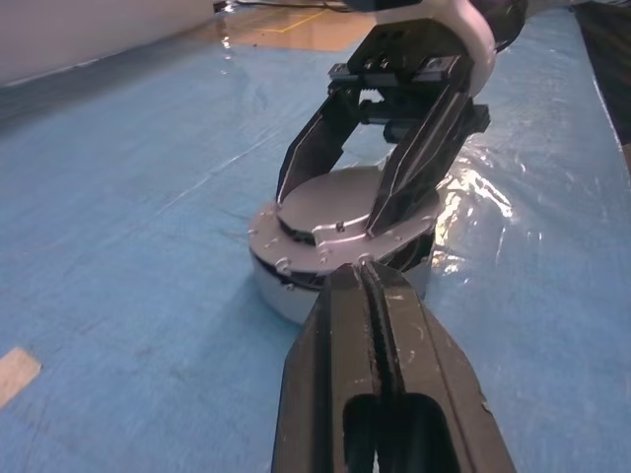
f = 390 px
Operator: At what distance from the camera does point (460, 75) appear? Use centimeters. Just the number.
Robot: 16.9
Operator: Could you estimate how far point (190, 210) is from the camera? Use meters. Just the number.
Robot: 0.274
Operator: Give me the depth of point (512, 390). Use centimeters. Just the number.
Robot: 16.1
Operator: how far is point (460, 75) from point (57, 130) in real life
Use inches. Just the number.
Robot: 16.2
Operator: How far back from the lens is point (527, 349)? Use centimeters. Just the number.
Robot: 17.7
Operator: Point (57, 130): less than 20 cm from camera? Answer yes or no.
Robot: No
